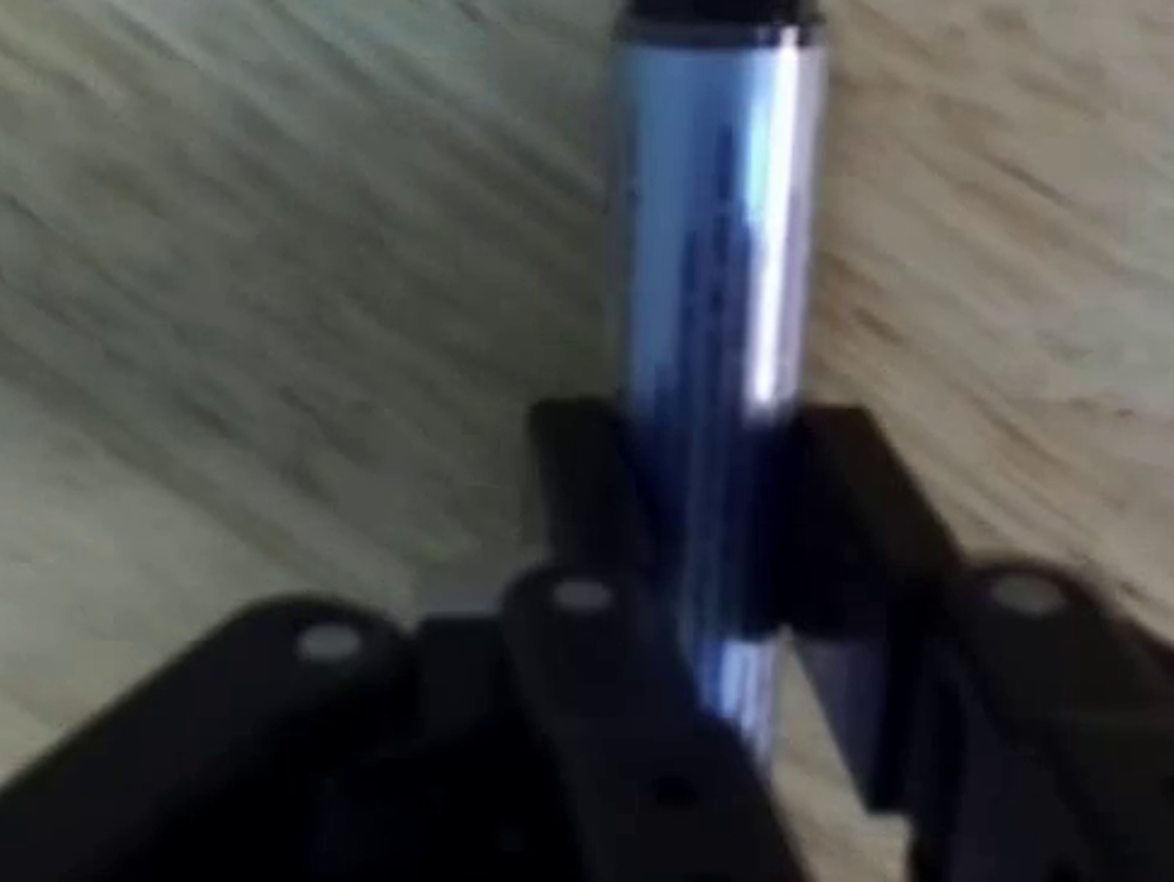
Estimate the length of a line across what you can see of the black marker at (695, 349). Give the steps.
Real size ≈ 1.6 cm
Edge pixels: (622, 345), (803, 356)
Size in the image = √((803 − 622)² + (356 − 345)²) = 181 px
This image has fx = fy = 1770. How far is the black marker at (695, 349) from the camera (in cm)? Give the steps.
Distance = focal length × real size / size in the image = 1770 × 1.6 / 181 = 15.6 cm
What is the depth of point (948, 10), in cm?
16.6
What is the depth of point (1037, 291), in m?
0.173
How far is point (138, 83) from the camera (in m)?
0.171
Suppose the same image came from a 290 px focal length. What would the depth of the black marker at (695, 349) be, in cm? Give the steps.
Distance = focal length × real size / size in the image = 290 × 1.6 / 181 = 2.6 cm
